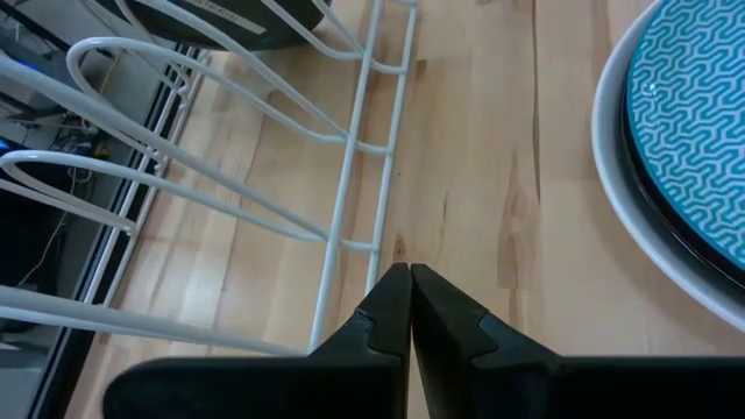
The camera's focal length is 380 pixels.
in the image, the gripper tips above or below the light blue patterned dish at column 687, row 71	below
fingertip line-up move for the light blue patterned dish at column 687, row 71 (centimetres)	right 14, up 6
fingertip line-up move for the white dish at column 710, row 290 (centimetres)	right 12, down 2
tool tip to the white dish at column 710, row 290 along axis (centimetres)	3
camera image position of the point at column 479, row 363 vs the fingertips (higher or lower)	lower
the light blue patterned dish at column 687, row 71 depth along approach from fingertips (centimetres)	10
